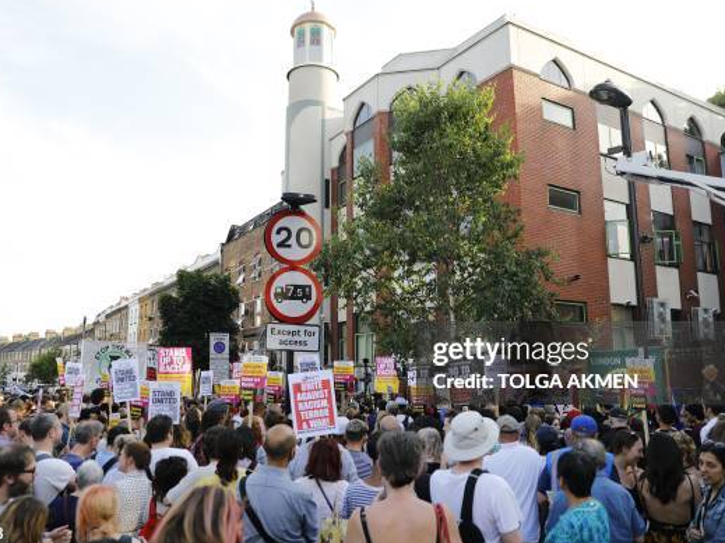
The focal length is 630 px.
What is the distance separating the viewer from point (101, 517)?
350 centimetres

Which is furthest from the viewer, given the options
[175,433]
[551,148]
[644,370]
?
[551,148]

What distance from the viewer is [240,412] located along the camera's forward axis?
42.3ft

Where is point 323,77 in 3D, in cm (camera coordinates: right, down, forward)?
(-224, -1106, 3557)

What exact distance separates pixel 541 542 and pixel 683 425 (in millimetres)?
8149

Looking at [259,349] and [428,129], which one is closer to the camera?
[428,129]

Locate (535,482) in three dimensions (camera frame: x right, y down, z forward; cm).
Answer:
(144, 176, 529)

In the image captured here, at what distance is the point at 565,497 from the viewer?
434cm

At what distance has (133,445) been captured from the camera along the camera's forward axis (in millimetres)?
5117

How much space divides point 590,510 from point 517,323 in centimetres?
1226

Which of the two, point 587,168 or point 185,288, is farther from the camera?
point 185,288

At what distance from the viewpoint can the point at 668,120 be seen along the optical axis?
29.1m

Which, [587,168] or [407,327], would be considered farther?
[587,168]

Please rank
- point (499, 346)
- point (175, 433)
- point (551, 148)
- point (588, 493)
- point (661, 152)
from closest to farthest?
point (588, 493) → point (175, 433) → point (499, 346) → point (551, 148) → point (661, 152)

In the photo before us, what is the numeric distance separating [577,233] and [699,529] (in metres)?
21.1

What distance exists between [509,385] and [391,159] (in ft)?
42.5

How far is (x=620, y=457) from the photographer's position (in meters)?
5.59

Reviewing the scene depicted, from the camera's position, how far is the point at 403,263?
1722 centimetres

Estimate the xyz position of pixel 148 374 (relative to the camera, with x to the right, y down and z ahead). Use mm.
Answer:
(-8022, 3879, 23256)

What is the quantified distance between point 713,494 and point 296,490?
9.55 ft

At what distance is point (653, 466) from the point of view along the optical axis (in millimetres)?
4740

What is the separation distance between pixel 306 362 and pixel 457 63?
16.9m

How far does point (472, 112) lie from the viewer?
17.1m
